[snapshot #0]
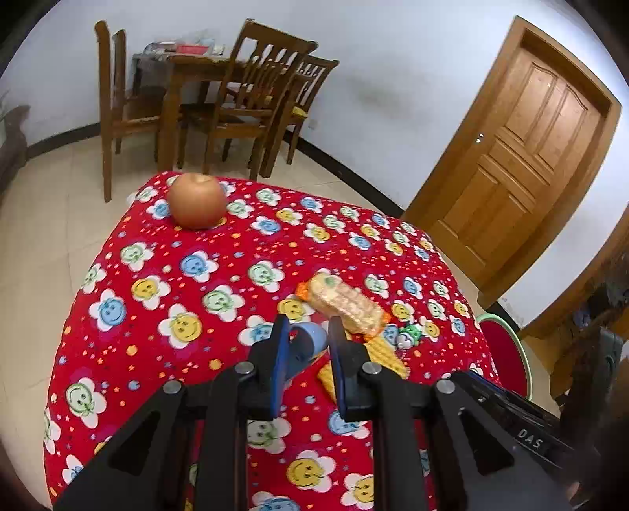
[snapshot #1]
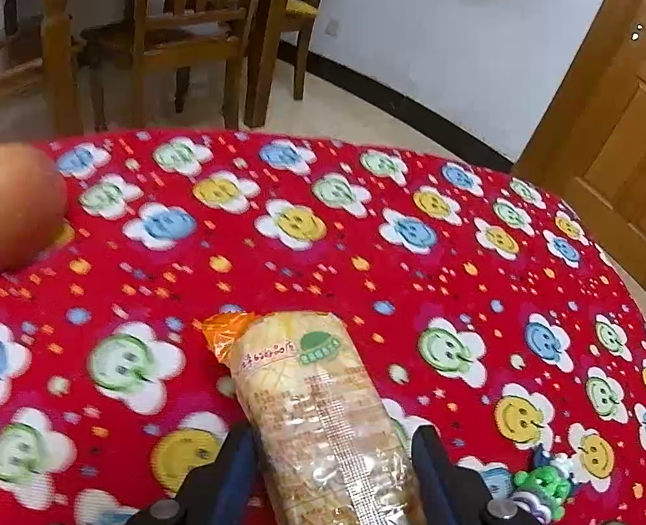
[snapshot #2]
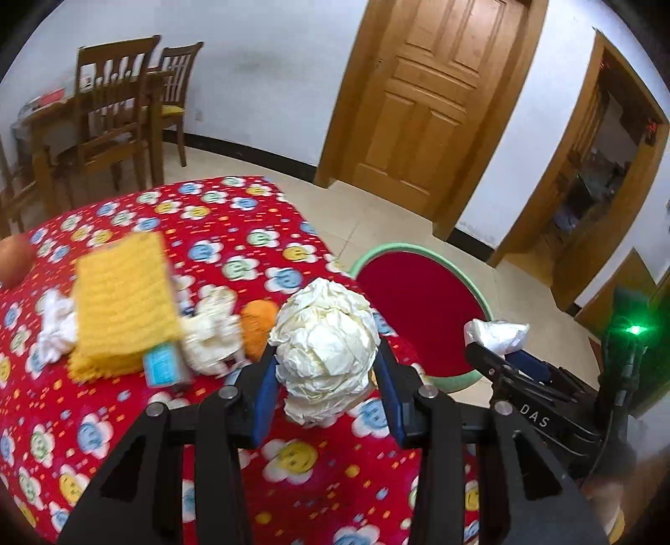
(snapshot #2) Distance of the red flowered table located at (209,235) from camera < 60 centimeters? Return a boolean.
true
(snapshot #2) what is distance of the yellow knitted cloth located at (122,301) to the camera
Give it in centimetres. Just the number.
12.1
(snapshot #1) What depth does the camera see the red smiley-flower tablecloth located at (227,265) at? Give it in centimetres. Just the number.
19.4
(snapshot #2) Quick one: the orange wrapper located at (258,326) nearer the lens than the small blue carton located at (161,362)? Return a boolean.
false
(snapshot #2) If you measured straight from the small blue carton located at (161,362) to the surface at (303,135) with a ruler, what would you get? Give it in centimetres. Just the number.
170.5
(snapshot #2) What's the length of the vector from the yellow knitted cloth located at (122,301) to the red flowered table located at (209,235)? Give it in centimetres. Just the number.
17.8
